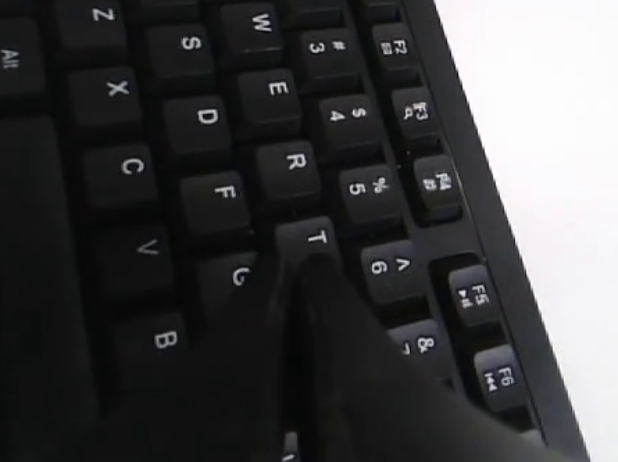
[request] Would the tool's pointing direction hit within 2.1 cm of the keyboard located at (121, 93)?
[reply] no
